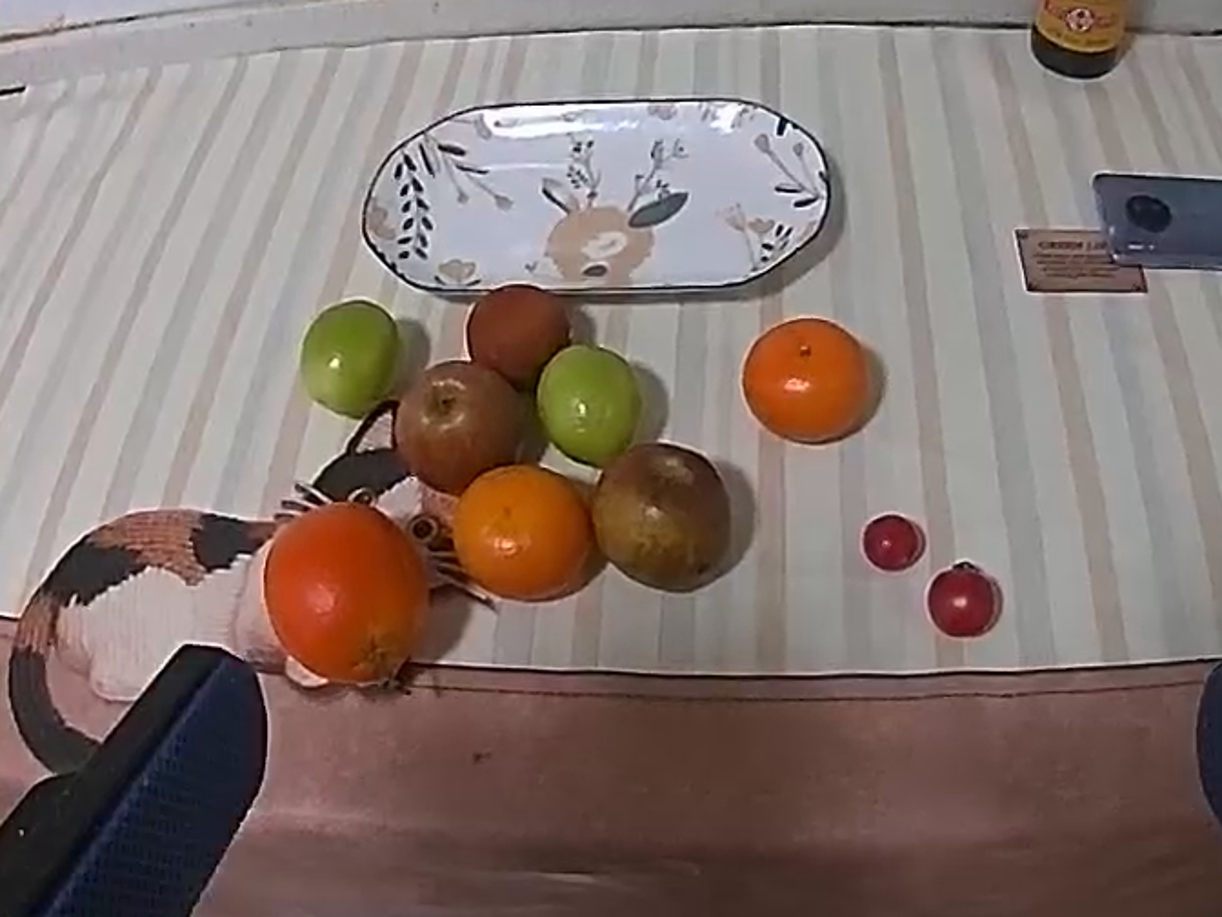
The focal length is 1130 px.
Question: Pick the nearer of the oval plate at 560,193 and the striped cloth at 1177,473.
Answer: striped cloth

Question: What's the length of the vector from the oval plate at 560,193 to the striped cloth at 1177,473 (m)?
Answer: 0.39

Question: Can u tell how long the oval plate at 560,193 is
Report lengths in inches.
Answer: 11

